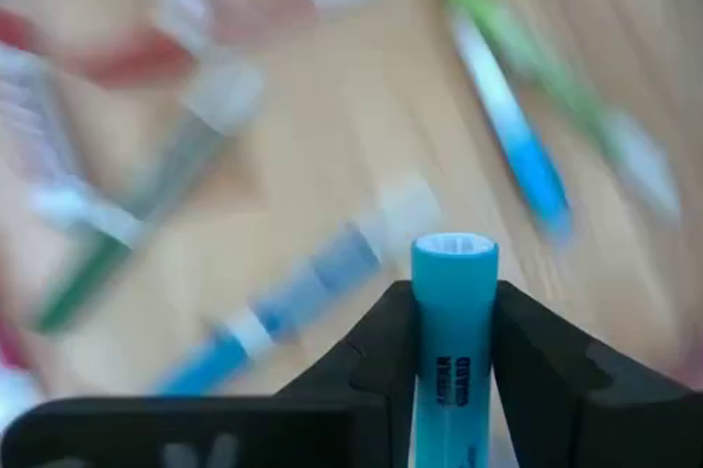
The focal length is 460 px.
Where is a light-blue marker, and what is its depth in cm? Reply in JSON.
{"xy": [540, 181], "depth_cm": 16.8}
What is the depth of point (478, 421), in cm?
9.7
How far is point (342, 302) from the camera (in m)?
0.18
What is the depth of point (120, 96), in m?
0.21
